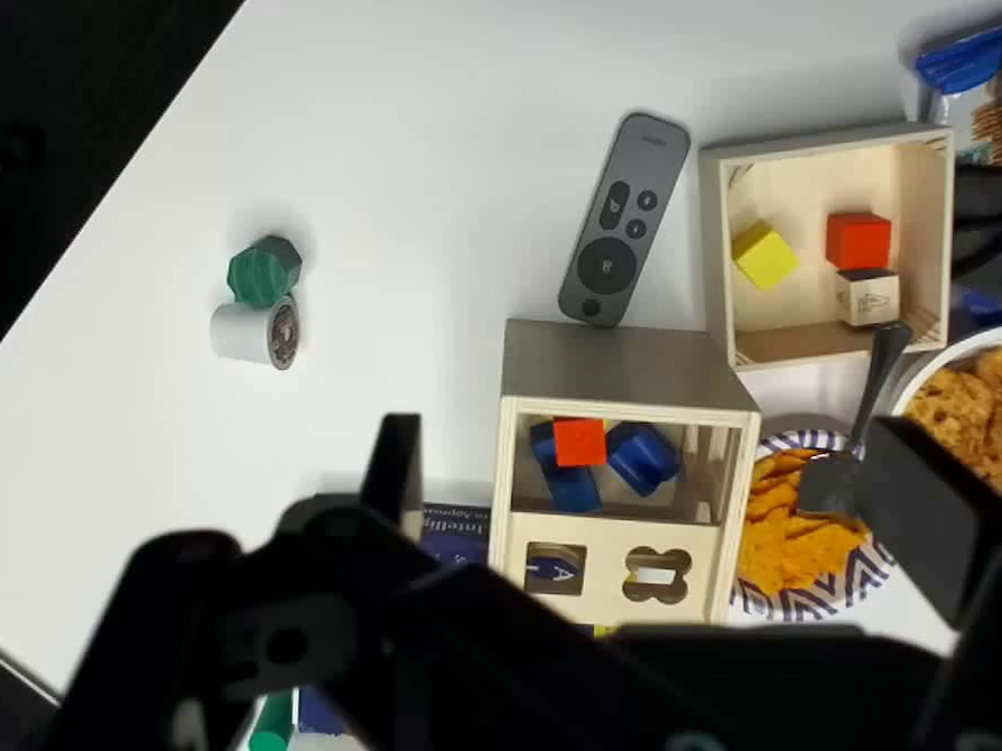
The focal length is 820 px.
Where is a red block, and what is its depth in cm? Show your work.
Location: (859, 231)
Endpoints: (858, 212), (858, 268)
Size in pixels = 268 - 212 = 56 px
True size: about 3.5 cm
Distance from the camera = focal length * true size / size in pixels = 820 * 3.5 / 56 = 51.2 cm
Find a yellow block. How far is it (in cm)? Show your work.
Location: (763, 256)
Endpoints: (742, 233), (782, 278)
Size in pixels = sqrt((782 - 742)^2 + (278 - 233)^2) = 60 px
True size: about 3.8 cm
Distance from the camera = focal length * true size / size in pixels = 820 * 3.8 / 60 = 51.9 cm
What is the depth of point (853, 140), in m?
0.472
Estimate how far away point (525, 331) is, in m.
0.550
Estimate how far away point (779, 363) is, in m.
0.514
